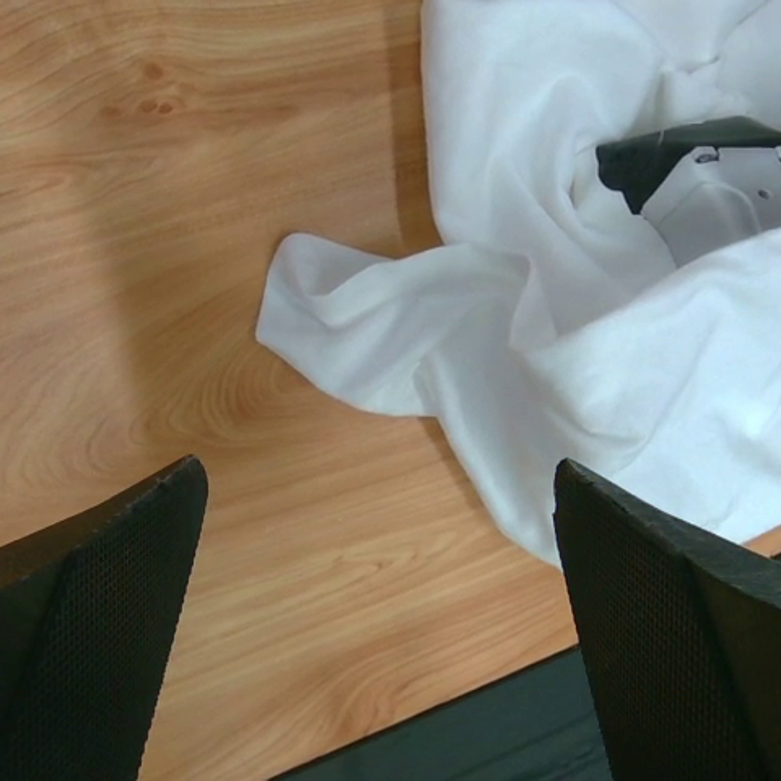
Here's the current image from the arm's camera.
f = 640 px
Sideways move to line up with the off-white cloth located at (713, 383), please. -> 116 mm right
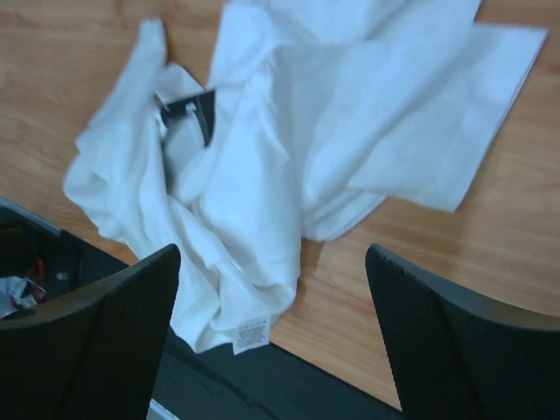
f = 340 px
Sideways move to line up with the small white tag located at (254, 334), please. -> 15 mm left
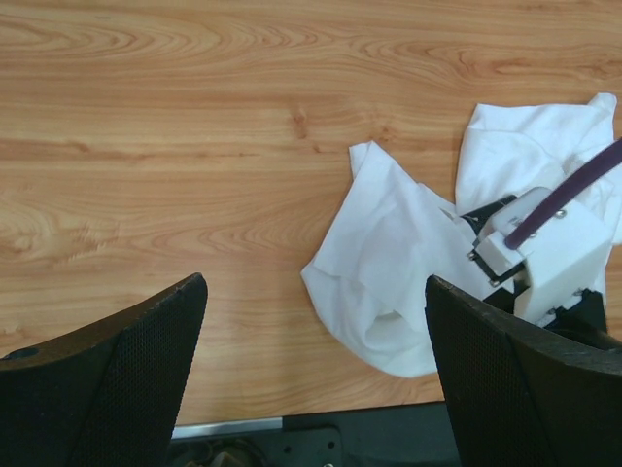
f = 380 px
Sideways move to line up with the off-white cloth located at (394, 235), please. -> 71 mm right
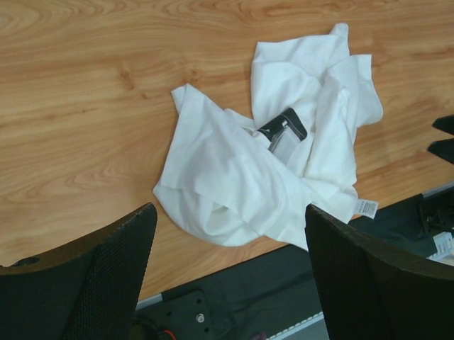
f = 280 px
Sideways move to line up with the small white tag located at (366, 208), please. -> 205 mm right
